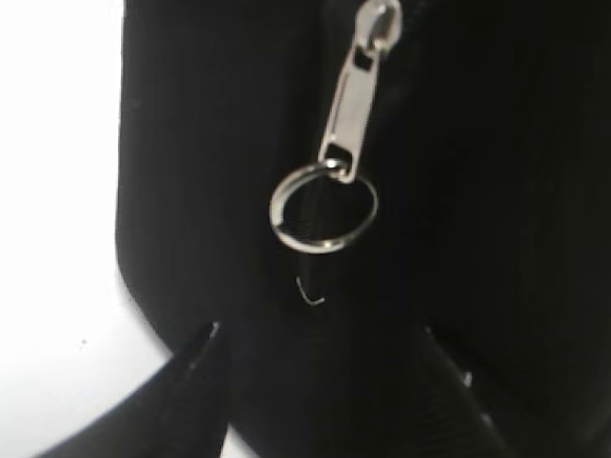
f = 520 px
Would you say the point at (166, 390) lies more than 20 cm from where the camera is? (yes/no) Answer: No.
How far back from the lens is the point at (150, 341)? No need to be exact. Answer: Approx. 18 cm.
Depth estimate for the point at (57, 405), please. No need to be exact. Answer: Approx. 17 cm.
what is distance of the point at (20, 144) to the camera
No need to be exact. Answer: Approx. 23 cm.
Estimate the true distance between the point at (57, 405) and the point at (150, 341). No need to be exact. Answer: Approx. 3 cm.
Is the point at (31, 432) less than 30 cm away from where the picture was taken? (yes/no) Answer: Yes.
